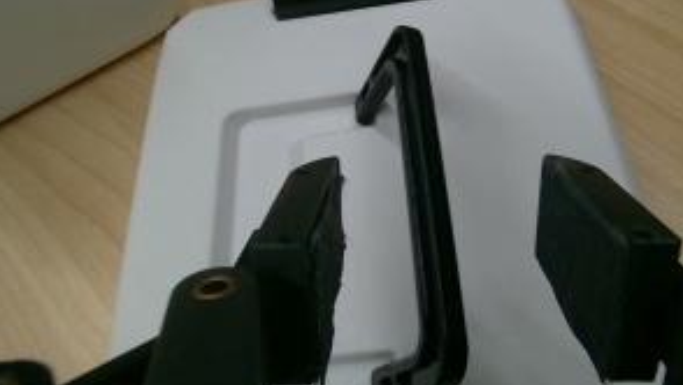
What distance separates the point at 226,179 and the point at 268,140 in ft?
0.072

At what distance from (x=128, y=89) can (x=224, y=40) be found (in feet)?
0.212

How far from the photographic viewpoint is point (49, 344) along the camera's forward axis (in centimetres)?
20.5

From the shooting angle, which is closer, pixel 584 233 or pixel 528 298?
pixel 584 233

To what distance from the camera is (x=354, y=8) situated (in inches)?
8.27

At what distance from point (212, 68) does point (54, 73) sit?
0.289 feet

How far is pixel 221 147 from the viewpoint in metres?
0.195

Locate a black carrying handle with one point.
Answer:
(426, 219)

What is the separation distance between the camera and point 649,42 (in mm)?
201

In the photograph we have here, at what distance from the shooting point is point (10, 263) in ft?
0.734

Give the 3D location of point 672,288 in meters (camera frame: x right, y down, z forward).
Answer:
(0.046, 0.014, 0.067)

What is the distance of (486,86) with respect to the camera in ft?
0.608

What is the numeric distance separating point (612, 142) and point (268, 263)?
0.143 meters

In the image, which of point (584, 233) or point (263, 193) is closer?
point (584, 233)

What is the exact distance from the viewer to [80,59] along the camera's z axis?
24.8 cm

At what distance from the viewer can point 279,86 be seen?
0.200 metres

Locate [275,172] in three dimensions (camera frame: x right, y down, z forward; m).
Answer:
(-0.024, -0.008, 0.193)
